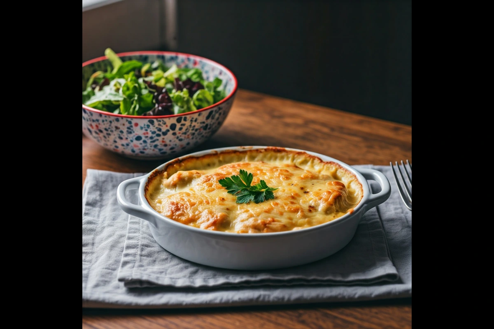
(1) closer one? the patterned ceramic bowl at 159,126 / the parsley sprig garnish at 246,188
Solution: The parsley sprig garnish
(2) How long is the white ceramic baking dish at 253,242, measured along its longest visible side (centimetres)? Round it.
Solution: 26 centimeters
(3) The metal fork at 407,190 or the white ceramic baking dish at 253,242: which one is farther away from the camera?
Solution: The metal fork
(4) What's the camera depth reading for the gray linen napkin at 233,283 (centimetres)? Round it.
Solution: 68 centimeters
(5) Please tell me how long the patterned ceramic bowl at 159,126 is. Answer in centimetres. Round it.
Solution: 20 centimeters
